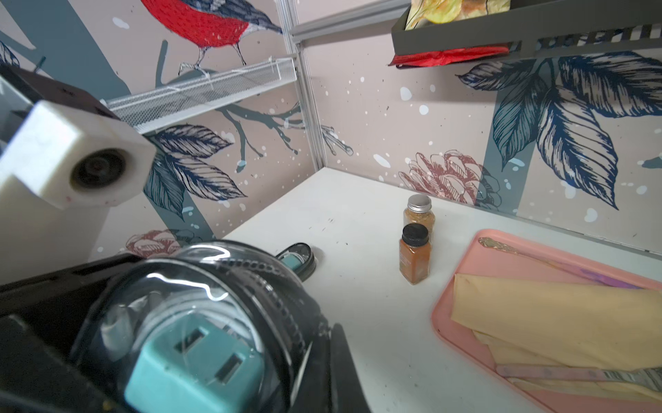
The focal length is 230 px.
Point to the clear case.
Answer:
(221,272)

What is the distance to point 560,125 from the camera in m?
0.434

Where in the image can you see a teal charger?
(193, 360)

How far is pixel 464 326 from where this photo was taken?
36.5 centimetres

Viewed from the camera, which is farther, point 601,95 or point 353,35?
point 353,35

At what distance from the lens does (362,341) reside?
1.247 feet

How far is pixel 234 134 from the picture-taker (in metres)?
0.682

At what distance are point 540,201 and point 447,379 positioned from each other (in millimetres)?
423

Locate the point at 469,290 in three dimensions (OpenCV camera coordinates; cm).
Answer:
(23.8, 13.8, 39.4)

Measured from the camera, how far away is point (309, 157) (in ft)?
2.978

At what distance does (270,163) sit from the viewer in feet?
2.599

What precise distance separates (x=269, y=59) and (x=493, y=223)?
0.705 metres

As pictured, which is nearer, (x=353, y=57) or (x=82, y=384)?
(x=82, y=384)

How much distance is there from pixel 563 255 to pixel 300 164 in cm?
74.5

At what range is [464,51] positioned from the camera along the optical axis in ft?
1.132

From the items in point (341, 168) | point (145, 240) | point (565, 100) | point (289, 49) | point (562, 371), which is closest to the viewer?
point (562, 371)

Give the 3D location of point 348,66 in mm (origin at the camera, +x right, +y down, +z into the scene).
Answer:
(57, -367, 661)

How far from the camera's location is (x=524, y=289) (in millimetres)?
381

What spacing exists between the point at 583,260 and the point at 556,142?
0.680 feet
